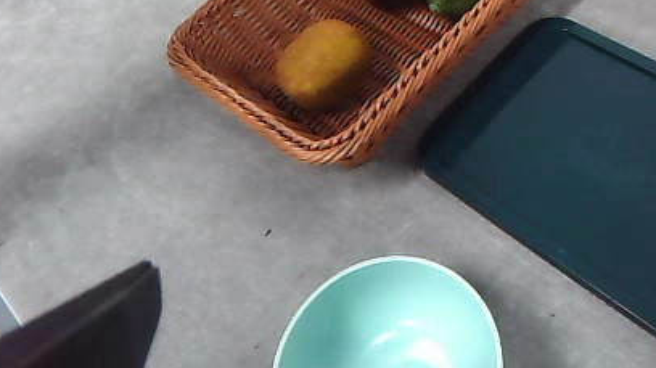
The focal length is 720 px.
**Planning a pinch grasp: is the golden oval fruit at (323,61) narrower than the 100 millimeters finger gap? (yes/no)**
Yes.

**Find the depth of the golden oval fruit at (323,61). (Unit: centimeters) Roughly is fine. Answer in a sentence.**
The camera is separated from the golden oval fruit at (323,61) by 50 centimeters.

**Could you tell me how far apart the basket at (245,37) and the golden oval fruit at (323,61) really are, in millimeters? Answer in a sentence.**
Measured in 3D, the distance from the basket at (245,37) to the golden oval fruit at (323,61) is 103 millimeters.

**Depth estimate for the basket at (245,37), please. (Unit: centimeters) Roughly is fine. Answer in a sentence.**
The range from the camera to the basket at (245,37) is 57 centimeters.

